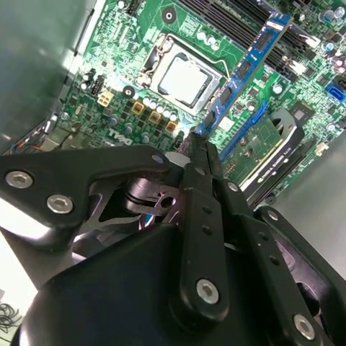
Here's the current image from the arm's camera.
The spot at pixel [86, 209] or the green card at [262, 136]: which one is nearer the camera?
the spot at pixel [86, 209]

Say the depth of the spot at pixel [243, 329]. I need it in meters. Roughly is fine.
around 0.07 meters

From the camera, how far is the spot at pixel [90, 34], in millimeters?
around 243 millimeters

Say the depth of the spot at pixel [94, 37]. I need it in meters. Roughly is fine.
around 0.24 meters

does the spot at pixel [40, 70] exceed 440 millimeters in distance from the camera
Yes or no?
no

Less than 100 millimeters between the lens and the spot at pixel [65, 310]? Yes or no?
yes

